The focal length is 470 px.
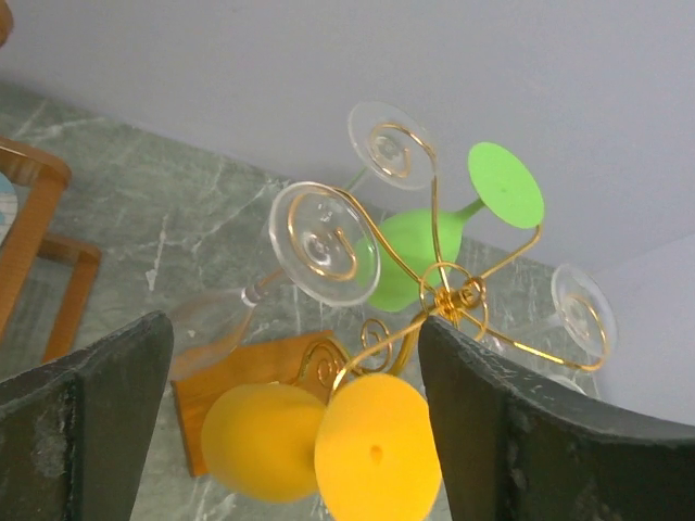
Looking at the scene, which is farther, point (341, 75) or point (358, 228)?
point (341, 75)

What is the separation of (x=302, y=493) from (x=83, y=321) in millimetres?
321

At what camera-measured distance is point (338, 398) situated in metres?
0.22

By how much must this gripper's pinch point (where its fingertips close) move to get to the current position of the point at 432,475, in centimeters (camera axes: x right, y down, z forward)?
(5.9, 8.8, 8.6)

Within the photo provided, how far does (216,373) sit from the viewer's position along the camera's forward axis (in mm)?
509

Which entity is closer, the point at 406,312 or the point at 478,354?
the point at 478,354

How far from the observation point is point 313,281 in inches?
9.27

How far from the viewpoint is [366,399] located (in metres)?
0.23

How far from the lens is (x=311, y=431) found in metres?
0.28

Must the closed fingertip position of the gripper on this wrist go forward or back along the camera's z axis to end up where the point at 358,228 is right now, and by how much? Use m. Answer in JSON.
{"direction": "forward", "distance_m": 0.116}

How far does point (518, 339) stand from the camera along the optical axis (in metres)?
0.84

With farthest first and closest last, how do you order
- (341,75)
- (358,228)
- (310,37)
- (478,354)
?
(341,75)
(310,37)
(358,228)
(478,354)

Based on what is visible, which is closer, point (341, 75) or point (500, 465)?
point (500, 465)

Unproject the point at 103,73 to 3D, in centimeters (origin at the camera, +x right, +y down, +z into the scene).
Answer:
(-28.8, -22.2, 53.3)

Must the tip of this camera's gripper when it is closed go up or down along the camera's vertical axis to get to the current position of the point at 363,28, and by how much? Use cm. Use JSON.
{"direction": "up", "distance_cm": 26.7}

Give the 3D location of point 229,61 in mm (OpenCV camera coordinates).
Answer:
(-136, -230, 532)

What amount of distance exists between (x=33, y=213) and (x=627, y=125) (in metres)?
0.70

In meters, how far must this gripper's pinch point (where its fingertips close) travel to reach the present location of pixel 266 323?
0.45

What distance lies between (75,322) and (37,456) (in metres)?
0.44

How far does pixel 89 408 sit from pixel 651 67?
0.67 meters

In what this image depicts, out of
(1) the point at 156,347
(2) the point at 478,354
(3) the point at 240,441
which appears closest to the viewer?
(2) the point at 478,354

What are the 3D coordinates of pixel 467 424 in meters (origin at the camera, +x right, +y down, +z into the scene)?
(0.026, 0.036, 0.104)

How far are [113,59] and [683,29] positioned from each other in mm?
625

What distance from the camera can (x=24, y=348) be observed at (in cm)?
42.0

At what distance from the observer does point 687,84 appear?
584mm

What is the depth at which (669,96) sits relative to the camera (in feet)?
1.97

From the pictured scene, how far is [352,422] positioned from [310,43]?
436mm
